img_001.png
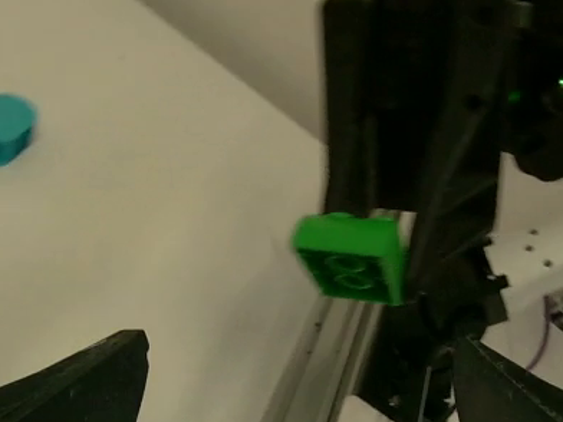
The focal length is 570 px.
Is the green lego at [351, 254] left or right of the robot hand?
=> right
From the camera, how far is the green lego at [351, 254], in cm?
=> 18.1 centimetres
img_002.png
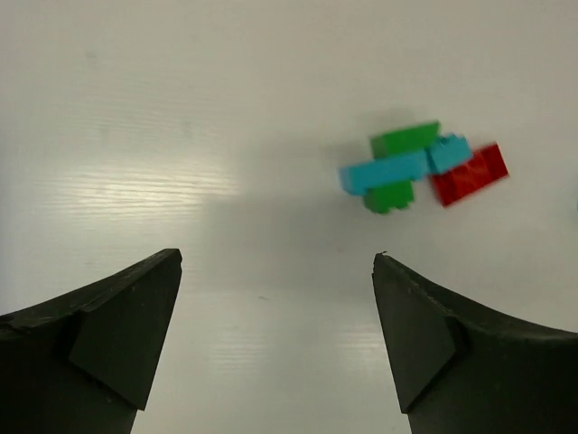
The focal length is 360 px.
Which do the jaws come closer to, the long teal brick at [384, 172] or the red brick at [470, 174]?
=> the long teal brick
